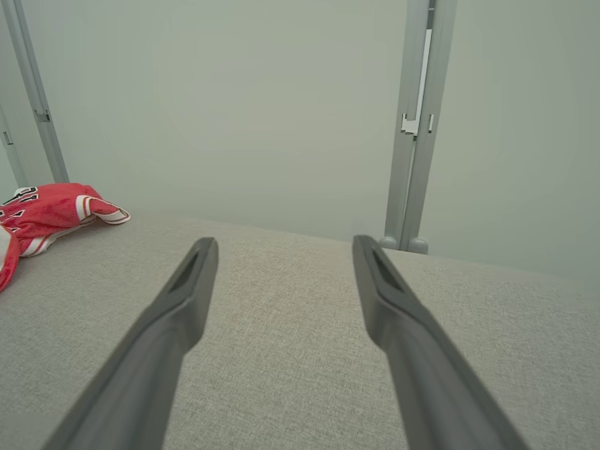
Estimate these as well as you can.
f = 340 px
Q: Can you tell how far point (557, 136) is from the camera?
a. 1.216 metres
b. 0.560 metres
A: b.
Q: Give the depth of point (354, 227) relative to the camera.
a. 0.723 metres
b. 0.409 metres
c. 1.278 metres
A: a.
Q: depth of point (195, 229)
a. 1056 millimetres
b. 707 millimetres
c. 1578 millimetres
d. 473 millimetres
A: d.
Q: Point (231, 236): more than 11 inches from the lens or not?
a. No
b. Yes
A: b.
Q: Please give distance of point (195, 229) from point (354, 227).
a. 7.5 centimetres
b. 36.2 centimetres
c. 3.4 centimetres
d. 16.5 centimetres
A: b.
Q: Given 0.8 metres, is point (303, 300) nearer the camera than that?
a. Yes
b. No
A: a.
